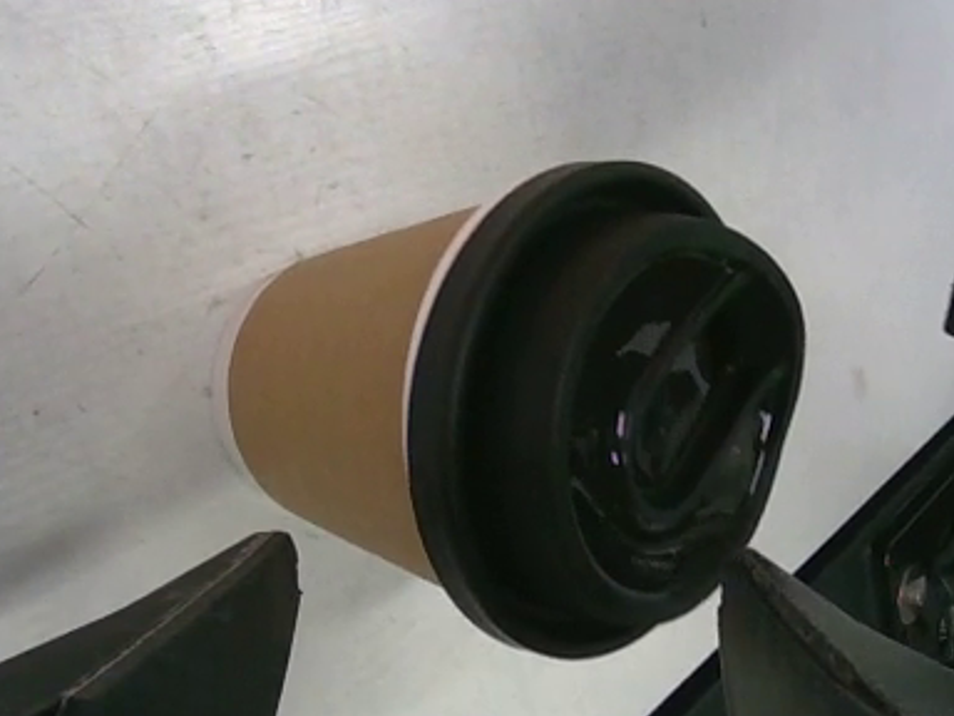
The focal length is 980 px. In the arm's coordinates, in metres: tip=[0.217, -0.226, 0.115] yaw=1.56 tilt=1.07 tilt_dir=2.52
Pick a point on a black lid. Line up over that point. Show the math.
Black lid: pixel (609, 359)
Where the gripper would land: (487, 560)
Gap right in the picture ≈ 0.016 m
Gap up in the picture ≈ 0.031 m
Picture right, in the arm's axes = (cos(yaw), sin(yaw)) = (cos(1.56), sin(1.56)) = (0.011, 1.000)
Picture up, in the arm's axes = (-sin(yaw), cos(yaw)) = (-1.000, 0.011)
Move = gap right * picture right + gap up * picture up = 0.016 * (0.011, 1.000) + 0.031 * (-1.000, 0.011) = (-0.031, 0.016) m
New position = tip + move = (0.217, -0.226) + (-0.031, 0.016) = (0.186, -0.210) m
Distance to move = sqrt((-0.031)^2 + 0.016^2) = 0.035 m
Already lined up (within 0.02 m)? 0.035 >= 0.02, so no
